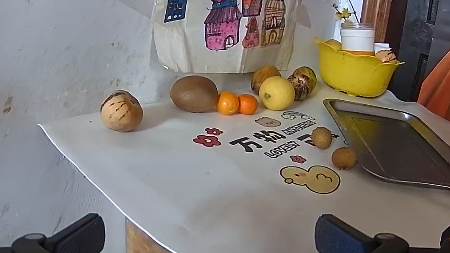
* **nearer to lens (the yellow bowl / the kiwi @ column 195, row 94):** The kiwi.
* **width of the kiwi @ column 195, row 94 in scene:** 6.6 cm.
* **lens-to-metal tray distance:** 44.7 cm.
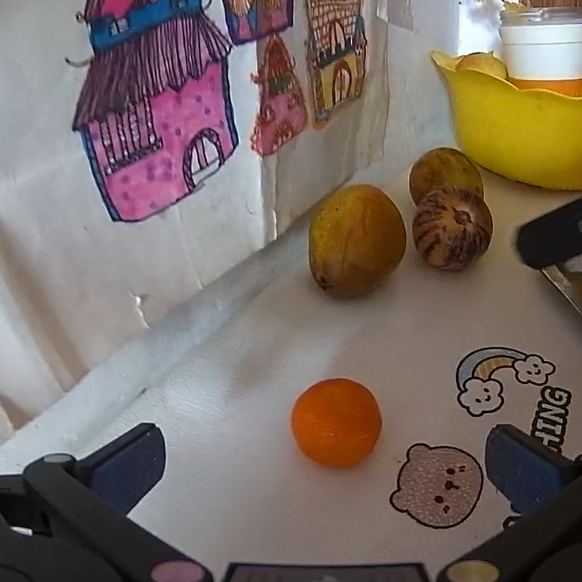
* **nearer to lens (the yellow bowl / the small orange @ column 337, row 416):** The small orange.
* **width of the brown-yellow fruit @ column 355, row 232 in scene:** 5.3 cm.
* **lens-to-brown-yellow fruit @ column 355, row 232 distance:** 25.6 cm.
